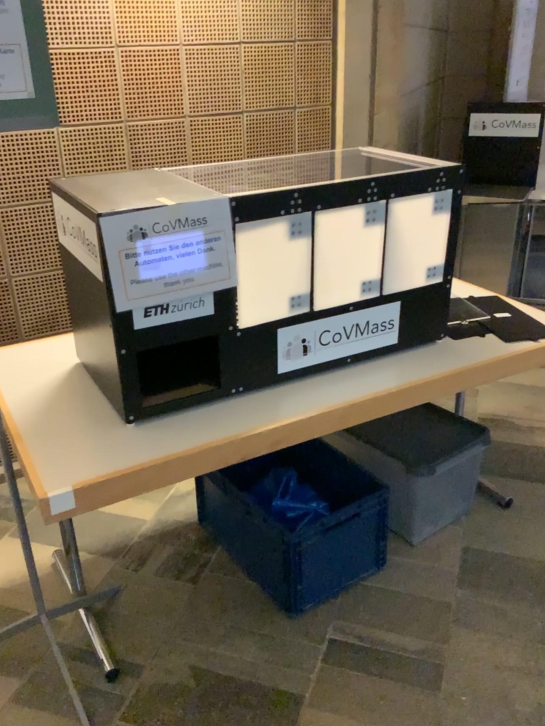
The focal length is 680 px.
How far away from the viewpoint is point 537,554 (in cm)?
224

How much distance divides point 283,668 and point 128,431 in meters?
0.82

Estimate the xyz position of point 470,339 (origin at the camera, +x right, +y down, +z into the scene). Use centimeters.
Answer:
(61, -7, 209)

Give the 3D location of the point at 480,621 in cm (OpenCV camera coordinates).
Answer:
(62, 77, 200)

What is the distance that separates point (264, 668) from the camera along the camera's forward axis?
1.86 meters

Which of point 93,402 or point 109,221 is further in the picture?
point 93,402

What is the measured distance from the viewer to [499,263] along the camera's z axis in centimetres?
408

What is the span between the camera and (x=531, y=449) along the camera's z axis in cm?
282

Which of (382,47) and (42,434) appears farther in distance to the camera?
(382,47)

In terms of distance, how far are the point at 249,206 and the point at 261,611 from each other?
1.23 metres

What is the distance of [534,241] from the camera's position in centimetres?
448

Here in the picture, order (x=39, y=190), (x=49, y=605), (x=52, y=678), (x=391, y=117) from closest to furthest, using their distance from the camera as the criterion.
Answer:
(x=52, y=678), (x=49, y=605), (x=39, y=190), (x=391, y=117)

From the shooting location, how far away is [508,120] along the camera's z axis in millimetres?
4119

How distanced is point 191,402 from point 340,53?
1.85 m

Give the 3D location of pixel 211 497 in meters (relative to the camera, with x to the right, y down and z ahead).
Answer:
(-0.21, 0.47, 2.33)

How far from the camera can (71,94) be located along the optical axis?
7.83ft

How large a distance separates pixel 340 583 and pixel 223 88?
1.90 metres

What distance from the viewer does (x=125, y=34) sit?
2.40m

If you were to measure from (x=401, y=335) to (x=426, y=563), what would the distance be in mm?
801

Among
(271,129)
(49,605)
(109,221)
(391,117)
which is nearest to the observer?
(109,221)

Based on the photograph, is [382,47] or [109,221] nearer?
[109,221]

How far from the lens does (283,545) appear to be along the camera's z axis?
2.00m

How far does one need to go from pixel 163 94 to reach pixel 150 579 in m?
1.75
